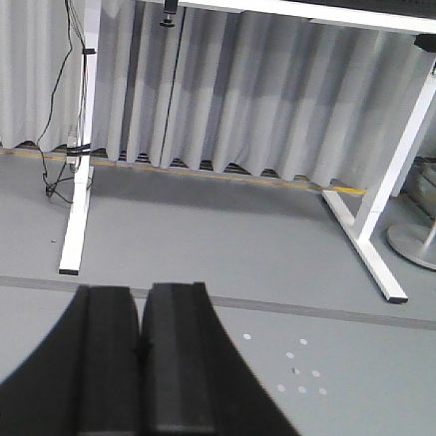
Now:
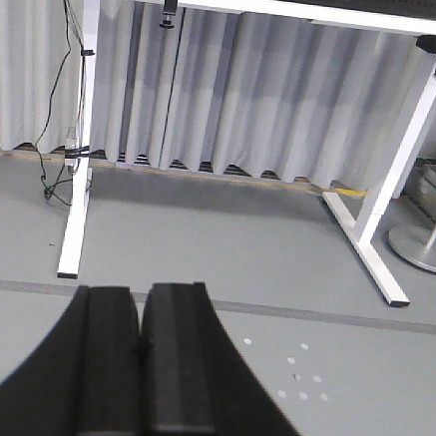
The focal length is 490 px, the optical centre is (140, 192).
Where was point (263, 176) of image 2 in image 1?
[263, 174]
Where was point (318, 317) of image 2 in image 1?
[317, 314]
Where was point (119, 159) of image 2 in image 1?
[120, 157]
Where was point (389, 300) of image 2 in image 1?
[388, 297]
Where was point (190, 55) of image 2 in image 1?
[190, 54]
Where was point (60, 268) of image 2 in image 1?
[61, 265]
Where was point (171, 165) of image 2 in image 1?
[171, 163]
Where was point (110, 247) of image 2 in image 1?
[111, 245]
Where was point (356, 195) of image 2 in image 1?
[356, 193]
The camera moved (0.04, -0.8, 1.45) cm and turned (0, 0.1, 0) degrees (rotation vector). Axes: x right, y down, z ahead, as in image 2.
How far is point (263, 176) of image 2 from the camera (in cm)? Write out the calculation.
In image 1: (263, 174)
Lens distortion: small
Without the rotation = (263, 174) rotated by (0, -0.1, 0) degrees = (262, 174)
Shift in y = 174 - 176 = -2 px, too small to triangulate
Estimated depth ~ 219.4 cm
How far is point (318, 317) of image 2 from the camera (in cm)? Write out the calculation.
In image 1: (317, 314)
Lens distortion: small
Without the rotation = (317, 314) rotated by (0, -0.1, 0) degrees = (316, 314)
Shift in y = 314 - 317 = -3 px, too small to triangulate
Estimated depth ~ 148.3 cm
